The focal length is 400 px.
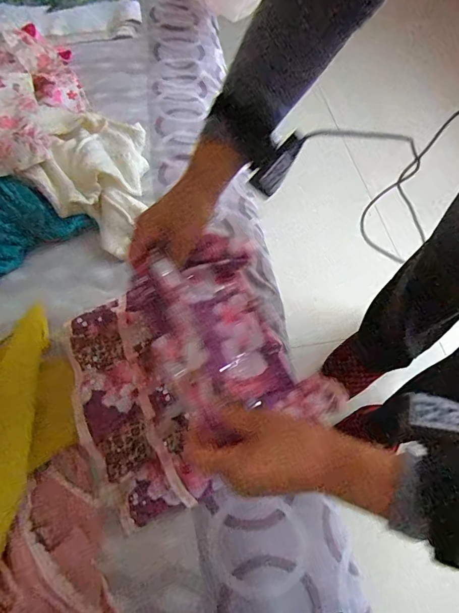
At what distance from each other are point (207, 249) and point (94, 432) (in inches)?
9.29

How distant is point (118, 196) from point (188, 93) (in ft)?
1.063

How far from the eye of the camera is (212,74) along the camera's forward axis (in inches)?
31.76

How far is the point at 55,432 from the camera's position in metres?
0.442

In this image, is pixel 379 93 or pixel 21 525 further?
pixel 379 93

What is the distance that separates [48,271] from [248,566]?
447mm

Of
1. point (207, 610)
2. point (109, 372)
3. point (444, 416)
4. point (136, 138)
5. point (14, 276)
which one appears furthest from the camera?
point (136, 138)

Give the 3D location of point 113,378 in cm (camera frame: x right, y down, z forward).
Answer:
(-13.5, 8.4, 46.7)

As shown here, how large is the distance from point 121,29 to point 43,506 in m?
0.913

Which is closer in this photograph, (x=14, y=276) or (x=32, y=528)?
(x=32, y=528)

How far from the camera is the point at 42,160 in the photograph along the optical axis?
54.3cm

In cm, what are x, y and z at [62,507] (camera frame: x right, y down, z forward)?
(-17.0, 20.5, 40.9)

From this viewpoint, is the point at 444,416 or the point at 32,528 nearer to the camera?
the point at 444,416

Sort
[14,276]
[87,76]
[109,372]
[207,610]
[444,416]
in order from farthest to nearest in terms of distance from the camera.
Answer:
[87,76], [14,276], [109,372], [207,610], [444,416]

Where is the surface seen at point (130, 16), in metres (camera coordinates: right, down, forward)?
(-0.212, -0.621, 0.860)

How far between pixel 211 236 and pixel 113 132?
0.307 meters

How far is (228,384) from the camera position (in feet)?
1.250

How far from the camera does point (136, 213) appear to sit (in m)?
0.585

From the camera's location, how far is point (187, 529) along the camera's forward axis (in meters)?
0.414

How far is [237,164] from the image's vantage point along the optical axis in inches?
16.69

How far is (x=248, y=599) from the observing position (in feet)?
1.269

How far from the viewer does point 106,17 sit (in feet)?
2.847

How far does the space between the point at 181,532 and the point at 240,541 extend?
0.062 metres
